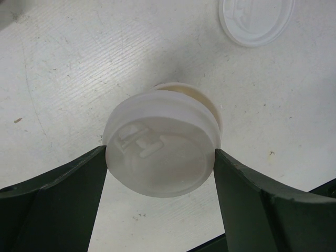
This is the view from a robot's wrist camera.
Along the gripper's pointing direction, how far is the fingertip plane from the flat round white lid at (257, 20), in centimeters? Around 18.1 centimeters forward.
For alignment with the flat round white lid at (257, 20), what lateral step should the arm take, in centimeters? That's 11.2 centimeters to the right.
